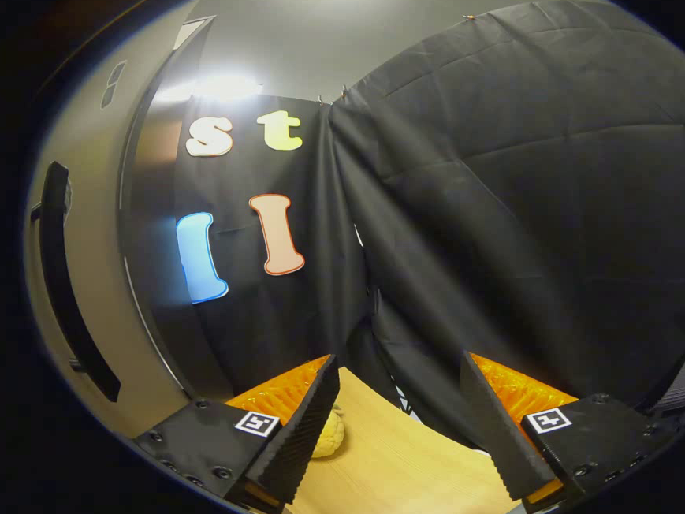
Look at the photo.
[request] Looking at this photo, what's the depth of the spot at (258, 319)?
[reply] About 76.8 centimeters from the camera.
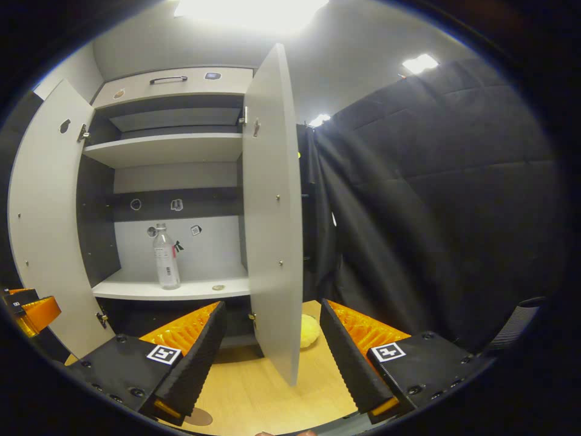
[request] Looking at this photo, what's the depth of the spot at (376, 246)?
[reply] About 95.8 centimeters from the camera.
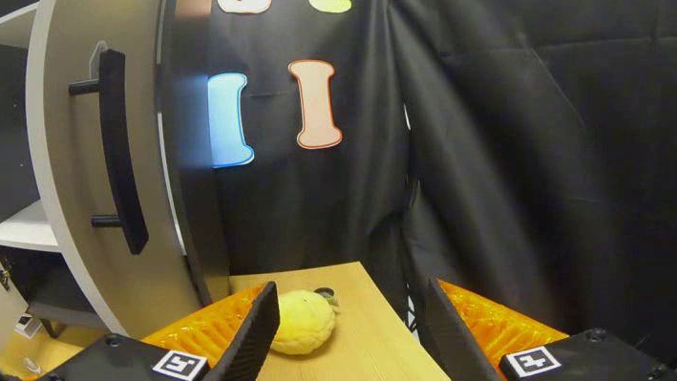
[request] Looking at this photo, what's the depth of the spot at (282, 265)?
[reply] About 96.6 centimeters from the camera.
